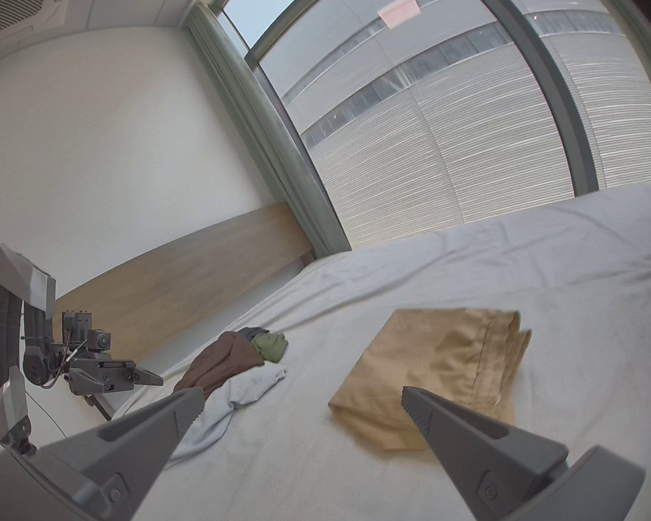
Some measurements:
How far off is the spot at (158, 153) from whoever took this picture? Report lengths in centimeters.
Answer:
approx. 90.0 cm
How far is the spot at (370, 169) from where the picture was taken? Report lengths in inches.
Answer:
approx. 46.6 in
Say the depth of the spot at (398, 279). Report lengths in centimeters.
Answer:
approx. 64.3 cm
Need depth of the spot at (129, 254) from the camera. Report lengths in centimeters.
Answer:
approx. 72.2 cm
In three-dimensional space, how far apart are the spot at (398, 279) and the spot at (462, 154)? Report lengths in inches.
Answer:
approx. 29.7 in
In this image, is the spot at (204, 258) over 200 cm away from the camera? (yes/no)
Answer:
no
